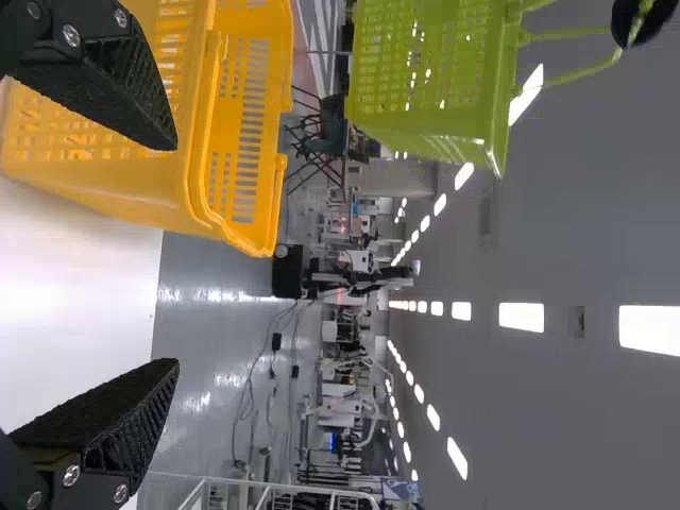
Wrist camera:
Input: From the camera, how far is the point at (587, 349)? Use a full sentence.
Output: The distance from the camera to the point at (587, 349) is 3.2 m.
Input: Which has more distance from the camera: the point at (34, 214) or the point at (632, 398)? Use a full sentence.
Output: Out of the point at (632, 398) and the point at (34, 214), the one further from the camera is the point at (632, 398).
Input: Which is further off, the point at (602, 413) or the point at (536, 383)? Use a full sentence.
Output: Between the point at (536, 383) and the point at (602, 413), the one that lies farther from the camera is the point at (536, 383).
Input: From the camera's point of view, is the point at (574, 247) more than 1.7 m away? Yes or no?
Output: yes
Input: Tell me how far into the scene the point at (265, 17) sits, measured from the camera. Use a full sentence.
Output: The z-distance from the camera to the point at (265, 17) is 0.6 m.
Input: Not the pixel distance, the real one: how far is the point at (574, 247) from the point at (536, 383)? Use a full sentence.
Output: Measured in 3D, the distance from the point at (574, 247) to the point at (536, 383) is 1.4 m.
